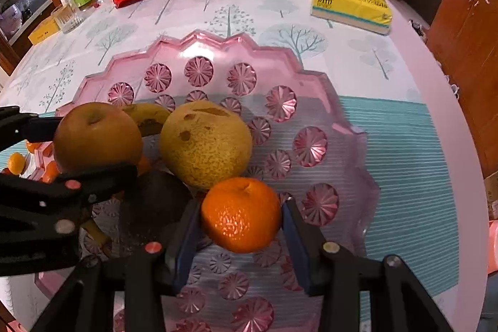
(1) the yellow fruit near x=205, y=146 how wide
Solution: About 60 mm.
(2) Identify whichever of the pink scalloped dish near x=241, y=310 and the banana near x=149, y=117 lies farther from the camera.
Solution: The banana.
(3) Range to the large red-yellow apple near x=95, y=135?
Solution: About 107 mm.
